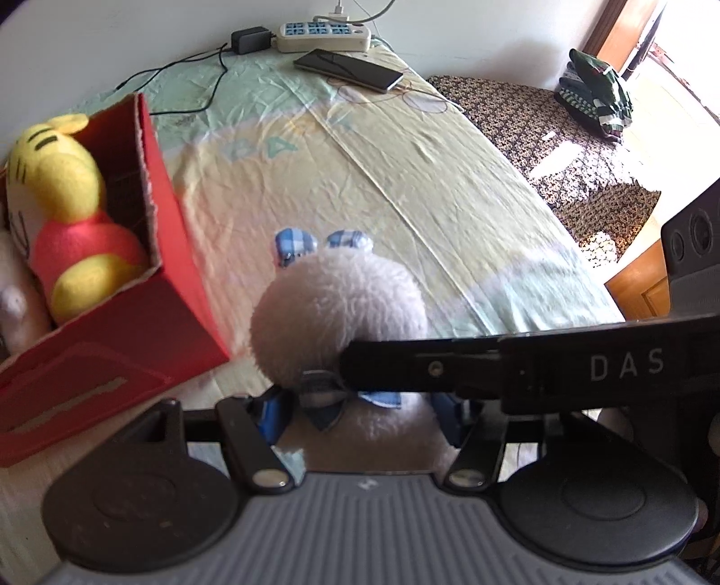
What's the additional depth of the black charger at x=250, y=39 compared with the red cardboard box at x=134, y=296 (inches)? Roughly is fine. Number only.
12

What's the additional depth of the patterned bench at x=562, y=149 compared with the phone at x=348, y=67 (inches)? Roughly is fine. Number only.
10

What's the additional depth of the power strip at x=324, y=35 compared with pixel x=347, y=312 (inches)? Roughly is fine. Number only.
14

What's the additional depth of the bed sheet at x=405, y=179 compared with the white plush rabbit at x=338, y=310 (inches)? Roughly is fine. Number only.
9

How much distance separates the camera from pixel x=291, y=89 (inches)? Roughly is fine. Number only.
16

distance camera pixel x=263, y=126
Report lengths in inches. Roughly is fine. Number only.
14

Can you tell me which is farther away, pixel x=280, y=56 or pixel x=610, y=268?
pixel x=610, y=268

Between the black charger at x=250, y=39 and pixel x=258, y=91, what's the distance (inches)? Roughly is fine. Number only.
7

